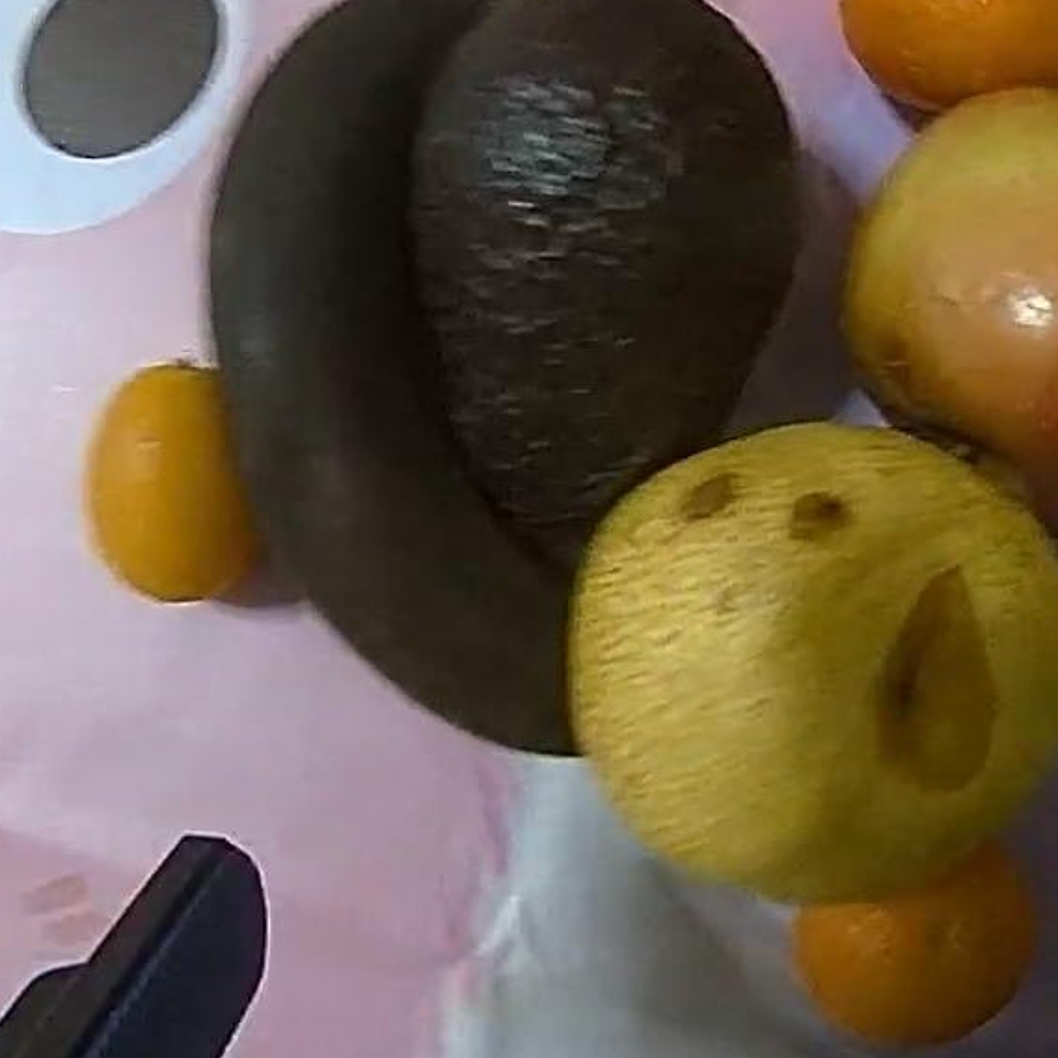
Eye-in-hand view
open gripper how much for the yellow pear? 67 millimetres.
The avocado located at [610, 166] is how far from the camera? 142 millimetres.
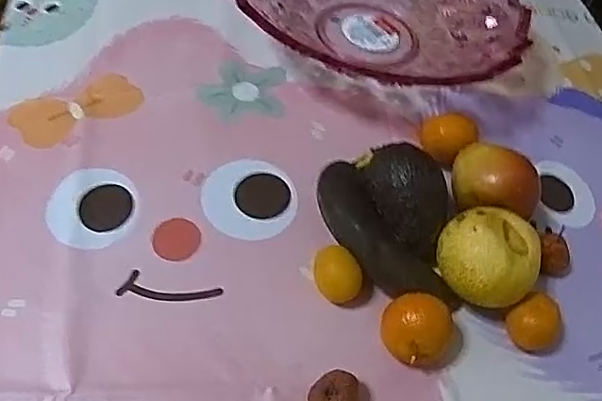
The dark long fruit located at [347, 211] is how far from the camera? 378 millimetres.
